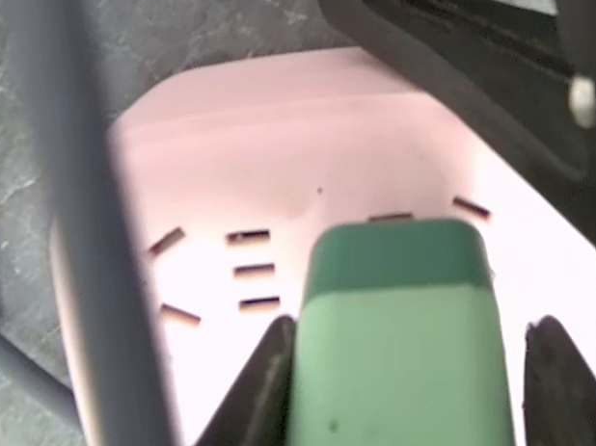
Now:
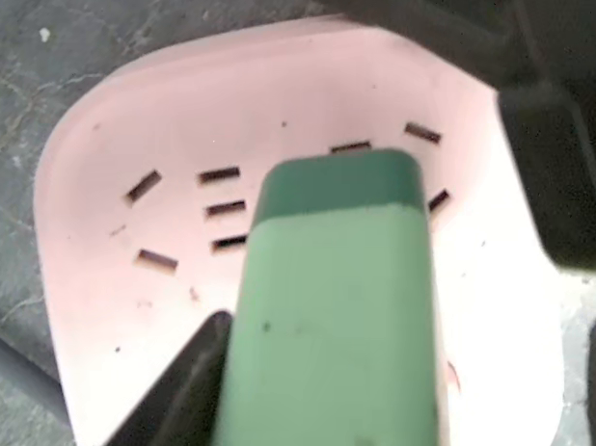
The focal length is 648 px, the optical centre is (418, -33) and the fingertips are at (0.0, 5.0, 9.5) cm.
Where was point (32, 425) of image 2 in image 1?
[73, 436]
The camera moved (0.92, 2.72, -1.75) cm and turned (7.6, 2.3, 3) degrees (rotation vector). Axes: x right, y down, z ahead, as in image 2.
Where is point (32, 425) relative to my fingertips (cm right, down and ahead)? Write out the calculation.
Match in image 1: (73, 436)
Lens distortion: small
Without the rotation = (73, 436) rotated by (-7.6, -2.3, -3) degrees = (26, 618)
Shift in y = 618 − 425 = 193 px
Pixels from centre = 618 − (-33) = 651 px
Depth = (focal length × move down − pixels from centre × move ahead) / shift = (648 × 2.72 − 651 × (-1.75)) / 193 = (1762.56 − (-1139.25)) / 193 = 2901.81 / 193 = 15.0 cm
Right of the camera ≈ -9.0 cm
Down from the camera ≈ 9.9 cm
Offset = (right, down, depth) − fingertips = (-9.0, 9.9, 15.0) − (0.0, 5.0, 9.5) = (-9.0, 4.9, 5.5) cm
Between the fingers? no
